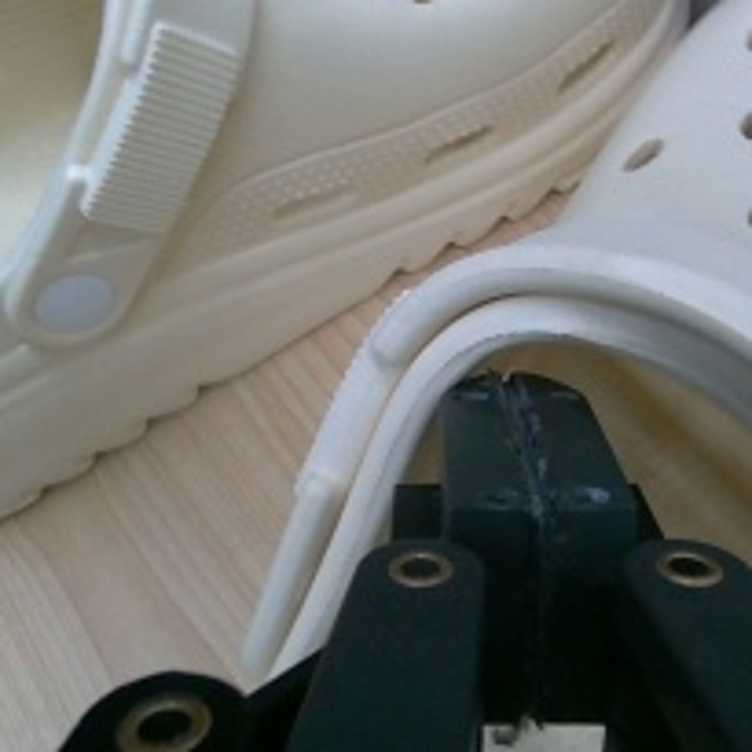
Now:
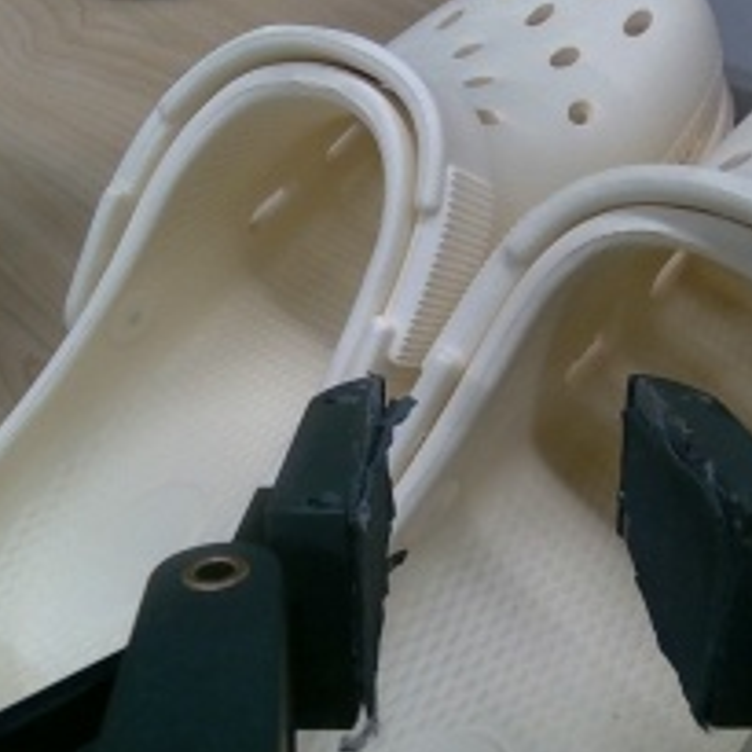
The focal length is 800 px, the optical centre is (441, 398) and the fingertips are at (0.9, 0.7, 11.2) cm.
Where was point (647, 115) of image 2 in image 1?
[520, 12]
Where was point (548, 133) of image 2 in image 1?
[370, 6]
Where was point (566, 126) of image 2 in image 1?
[400, 1]
